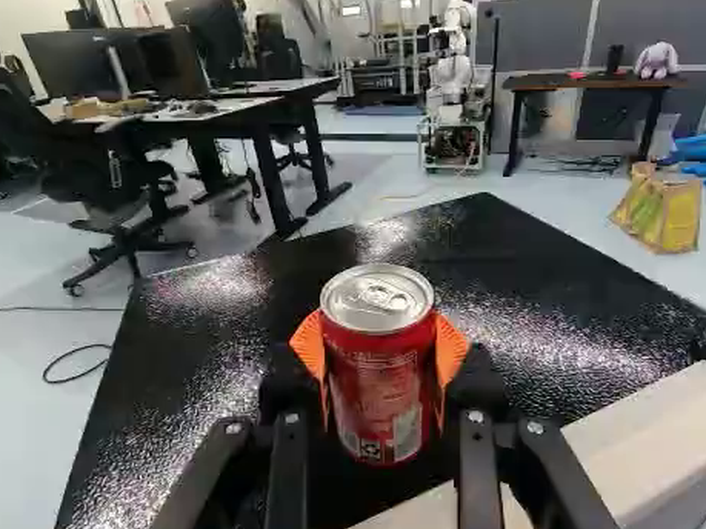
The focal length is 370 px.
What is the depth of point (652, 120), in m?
2.494
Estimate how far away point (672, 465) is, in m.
0.195
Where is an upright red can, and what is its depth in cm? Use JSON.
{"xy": [382, 383], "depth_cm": 16.7}
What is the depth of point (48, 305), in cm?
182.5
